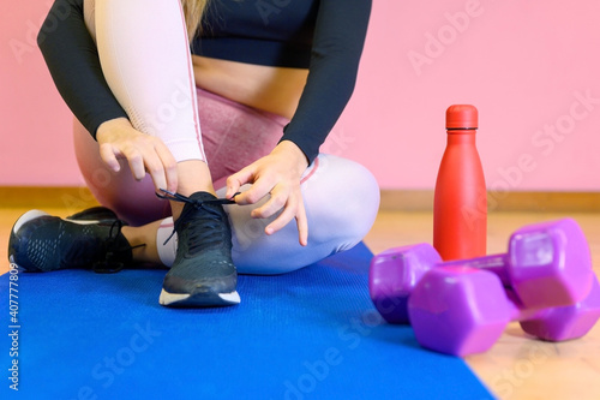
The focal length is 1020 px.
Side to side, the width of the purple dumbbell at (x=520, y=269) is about 7 cm.
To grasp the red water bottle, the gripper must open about 6 cm.
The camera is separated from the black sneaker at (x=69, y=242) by 139 cm.
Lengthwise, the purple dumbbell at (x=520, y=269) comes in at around 22 cm.
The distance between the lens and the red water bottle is 131 cm.
